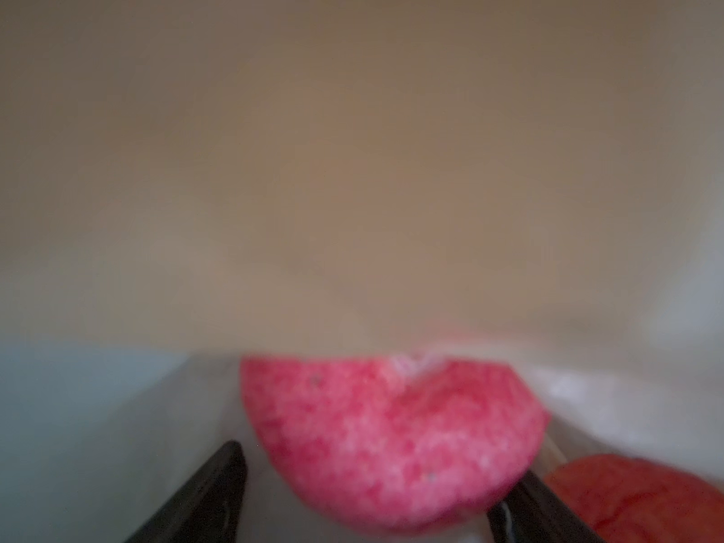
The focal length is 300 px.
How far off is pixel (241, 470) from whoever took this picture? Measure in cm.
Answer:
8.2 centimeters.
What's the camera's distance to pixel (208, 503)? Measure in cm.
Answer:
6.8 centimeters.
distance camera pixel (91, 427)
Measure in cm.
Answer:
8.6 centimeters.
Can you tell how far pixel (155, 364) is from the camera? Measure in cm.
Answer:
9.7 centimeters.
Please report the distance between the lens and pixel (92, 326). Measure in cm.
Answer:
9.5 centimeters.
